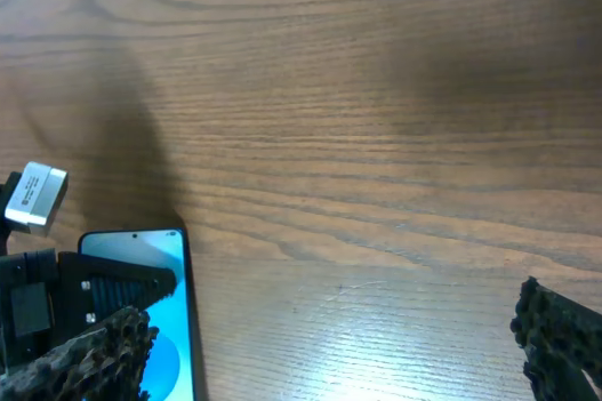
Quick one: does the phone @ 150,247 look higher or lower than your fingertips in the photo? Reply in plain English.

In the photo, the phone @ 150,247 appears higher than the fingertips.

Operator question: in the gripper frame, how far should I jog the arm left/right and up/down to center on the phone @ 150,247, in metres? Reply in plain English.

The alignment correction needed for the phone @ 150,247 in the gripper's frame is 0.126 metres left and 0.080 metres down.

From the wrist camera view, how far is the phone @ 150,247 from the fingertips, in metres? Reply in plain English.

Right now, the phone @ 150,247 is 0.221 metres from the gripper tips.

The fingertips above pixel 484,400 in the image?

Yes.

